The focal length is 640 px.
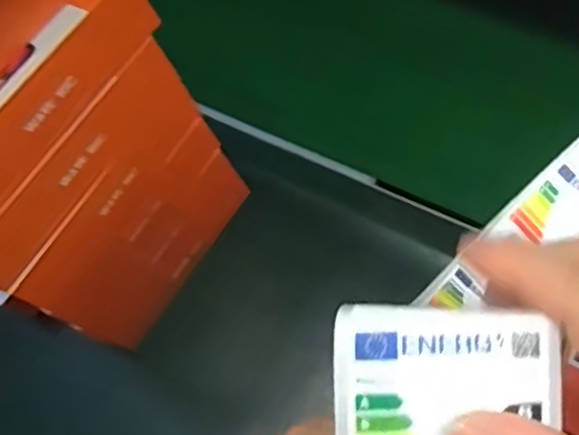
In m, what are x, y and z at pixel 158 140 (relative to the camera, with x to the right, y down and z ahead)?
(-0.098, -0.065, 0.541)

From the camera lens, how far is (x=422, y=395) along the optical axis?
0.516ft

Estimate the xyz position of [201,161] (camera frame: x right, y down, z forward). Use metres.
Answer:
(-0.073, -0.053, 0.607)

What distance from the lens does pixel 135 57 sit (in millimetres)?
472

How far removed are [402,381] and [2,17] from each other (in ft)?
1.096

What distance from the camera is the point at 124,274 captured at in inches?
23.51

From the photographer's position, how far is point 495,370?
0.151 metres

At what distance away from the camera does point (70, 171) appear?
47.5 centimetres

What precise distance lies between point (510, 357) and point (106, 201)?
0.415m

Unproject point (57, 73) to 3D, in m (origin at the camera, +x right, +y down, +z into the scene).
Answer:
(-0.136, -0.091, 0.425)

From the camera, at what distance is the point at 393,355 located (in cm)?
15.8

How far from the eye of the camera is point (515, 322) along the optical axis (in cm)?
15.0

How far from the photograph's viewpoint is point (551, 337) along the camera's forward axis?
0.485 feet

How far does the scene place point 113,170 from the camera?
0.511 meters

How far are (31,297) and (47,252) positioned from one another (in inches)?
1.30
